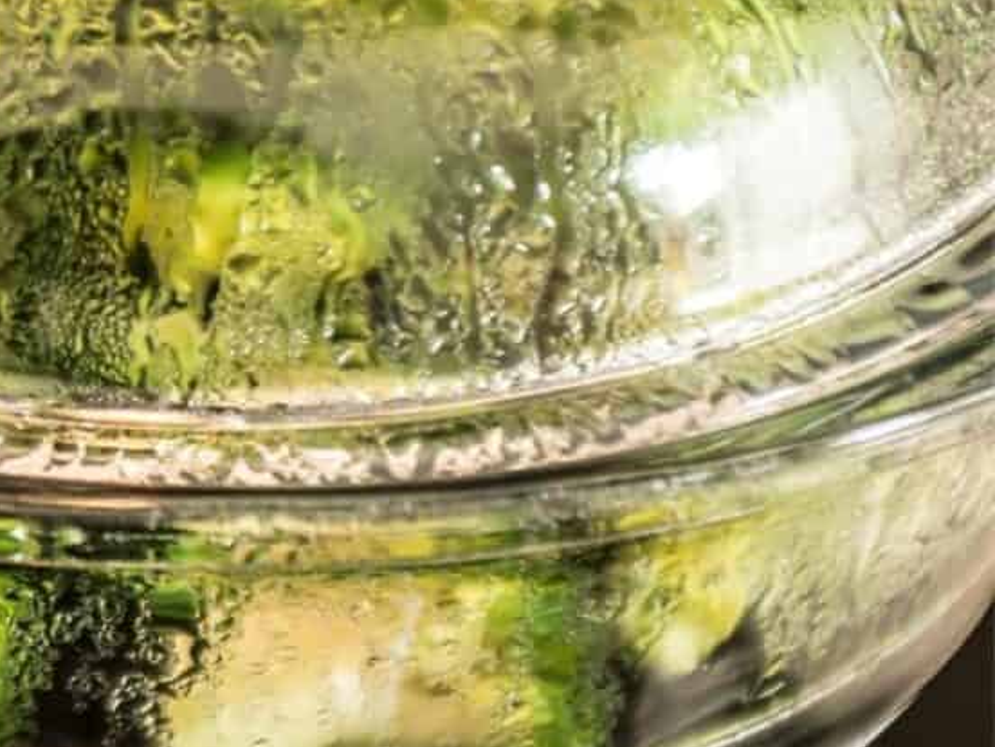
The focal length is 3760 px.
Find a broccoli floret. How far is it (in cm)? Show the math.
Pixel: (386, 691)
Edges: (164, 740), (611, 645)
Size in the image = √((611 - 164)² + (740 - 645)²) = 457 px
Real size ≈ 4.4 cm
Depth = focal length × real size / size in the image = 3760 × 4.4 / 457 = 36.2 cm
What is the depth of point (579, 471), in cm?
34.2
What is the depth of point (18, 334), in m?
0.353
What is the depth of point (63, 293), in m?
0.352
